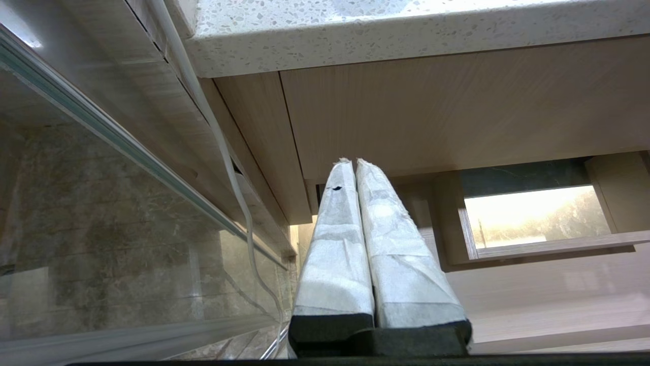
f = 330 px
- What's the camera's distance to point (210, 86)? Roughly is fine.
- Approx. 27 cm.
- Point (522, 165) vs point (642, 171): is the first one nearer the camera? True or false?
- False.
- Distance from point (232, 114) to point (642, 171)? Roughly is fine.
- Approx. 79 cm.
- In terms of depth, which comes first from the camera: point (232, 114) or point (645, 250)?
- Point (232, 114).
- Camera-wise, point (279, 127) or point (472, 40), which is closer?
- Point (472, 40).
